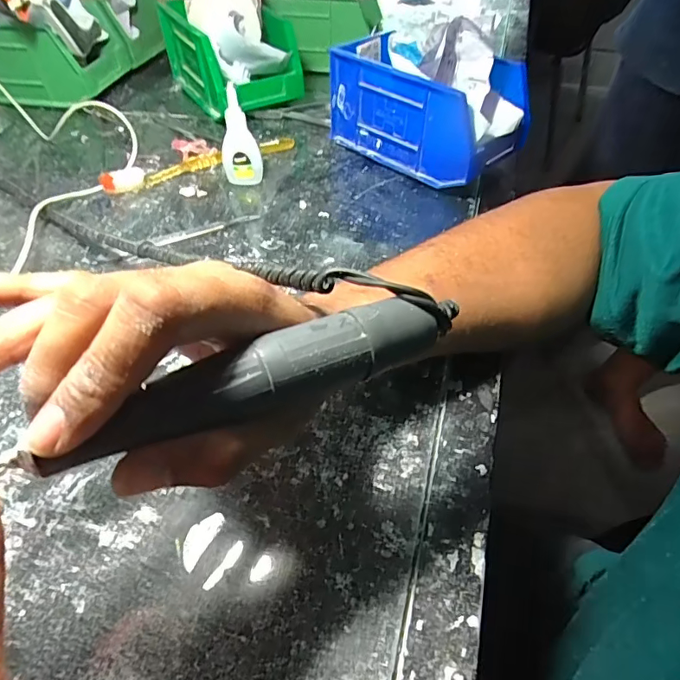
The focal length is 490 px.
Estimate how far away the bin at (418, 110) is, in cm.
46.7
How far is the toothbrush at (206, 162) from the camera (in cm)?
47.3
